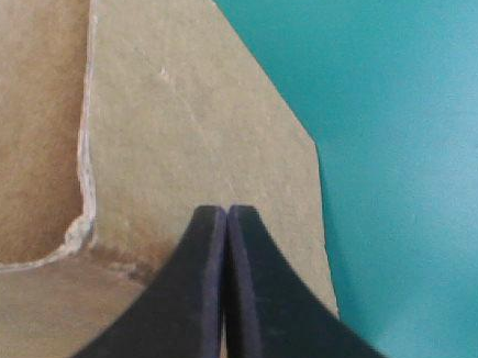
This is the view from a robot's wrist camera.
can u tell if the box at (x=176, y=118) is left or right of gripper
Answer: left
What forward distance along the gripper's axis separates the fingertips from the box at (x=176, y=118)?
Answer: 0.035 m
What's the vertical misalignment between the gripper heading and the box at (x=176, y=118), seen in the wrist cam?
Answer: up: 0.017 m
